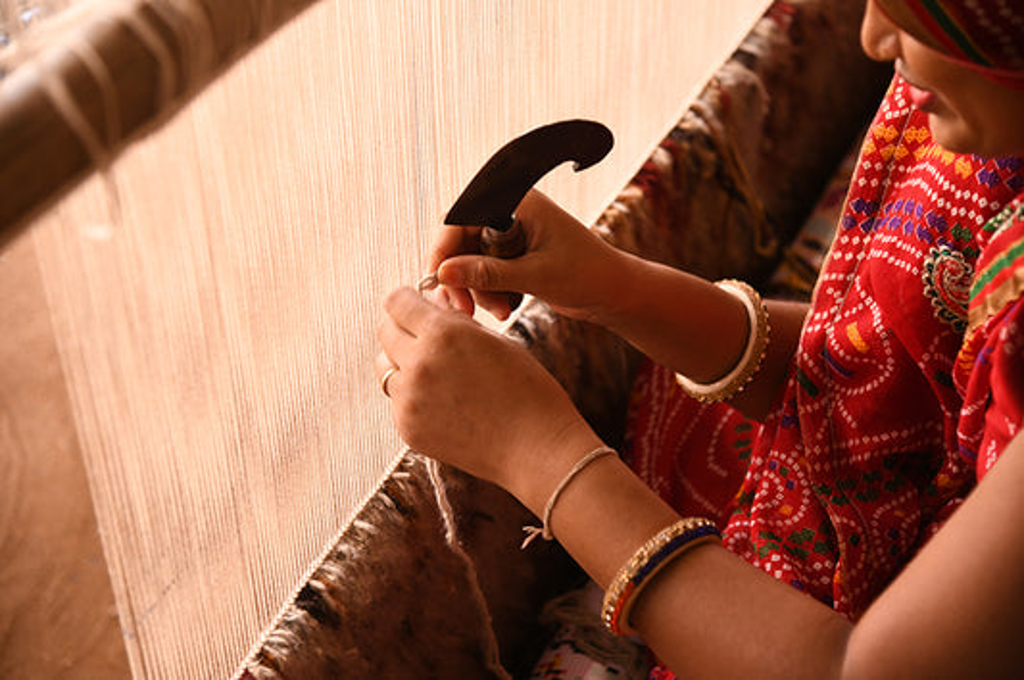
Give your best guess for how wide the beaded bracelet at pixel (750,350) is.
8.1 cm
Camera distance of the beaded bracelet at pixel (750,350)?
110.2 cm
